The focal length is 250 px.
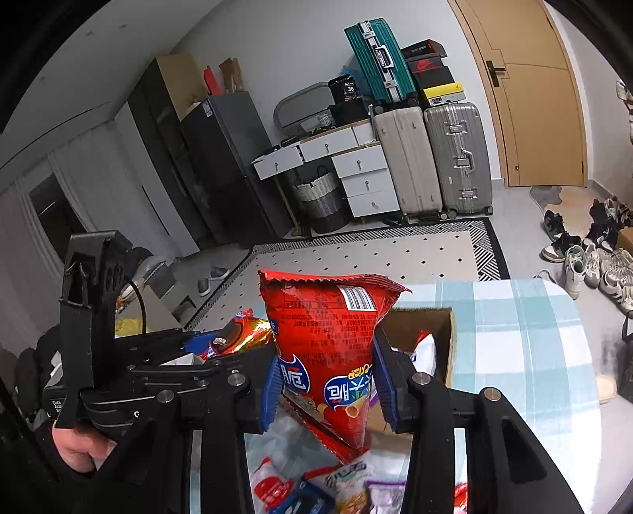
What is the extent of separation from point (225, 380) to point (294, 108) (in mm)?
2446

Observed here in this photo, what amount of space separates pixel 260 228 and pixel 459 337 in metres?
2.29

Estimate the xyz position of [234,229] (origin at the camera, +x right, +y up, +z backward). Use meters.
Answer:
(-0.916, 0.320, -2.630)

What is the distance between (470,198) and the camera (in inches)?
57.17

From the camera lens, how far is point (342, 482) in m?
0.19

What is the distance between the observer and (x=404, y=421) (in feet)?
0.19

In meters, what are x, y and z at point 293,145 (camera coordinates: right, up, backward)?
(-0.186, 0.891, -1.802)

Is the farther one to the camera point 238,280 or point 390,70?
point 238,280

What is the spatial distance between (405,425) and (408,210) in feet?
6.12

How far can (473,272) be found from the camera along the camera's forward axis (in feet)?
3.68

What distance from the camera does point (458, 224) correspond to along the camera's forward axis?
1.52 m

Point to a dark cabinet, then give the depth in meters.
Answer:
[221, 166], 2.167 meters

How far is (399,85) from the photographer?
1.29 m

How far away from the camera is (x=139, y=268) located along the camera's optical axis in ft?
5.87

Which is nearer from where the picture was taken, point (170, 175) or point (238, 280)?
point (238, 280)

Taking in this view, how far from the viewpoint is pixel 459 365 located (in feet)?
0.99

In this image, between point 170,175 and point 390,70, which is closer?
point 390,70

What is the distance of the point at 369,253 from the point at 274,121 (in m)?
1.69
